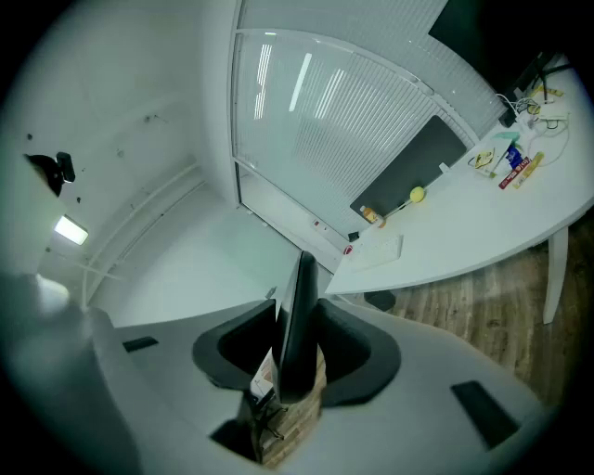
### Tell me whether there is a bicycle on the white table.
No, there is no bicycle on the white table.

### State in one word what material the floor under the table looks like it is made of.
Wood

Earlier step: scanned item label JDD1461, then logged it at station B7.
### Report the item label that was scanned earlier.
JDD1461

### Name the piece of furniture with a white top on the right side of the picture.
It is a white table.

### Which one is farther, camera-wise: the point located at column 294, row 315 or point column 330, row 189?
point column 330, row 189

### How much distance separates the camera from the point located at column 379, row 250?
The depth is 25.3 inches.

